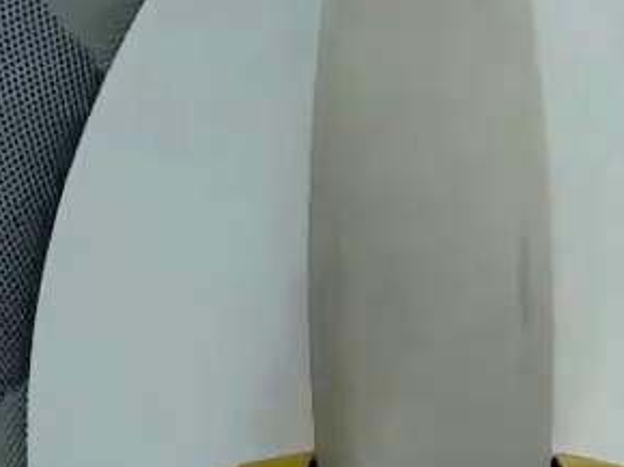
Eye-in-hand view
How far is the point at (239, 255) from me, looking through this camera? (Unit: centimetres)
The camera is 16.5 cm from the point at (239, 255).
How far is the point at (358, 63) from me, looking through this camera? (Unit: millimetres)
Roughly 110 mm from the viewpoint.
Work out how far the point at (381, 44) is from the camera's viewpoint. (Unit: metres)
Close to 0.109 m.
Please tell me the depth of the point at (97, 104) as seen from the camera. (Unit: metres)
About 0.202 m.
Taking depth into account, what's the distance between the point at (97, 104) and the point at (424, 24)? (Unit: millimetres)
The distance is about 166 mm.
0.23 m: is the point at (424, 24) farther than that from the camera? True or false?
False
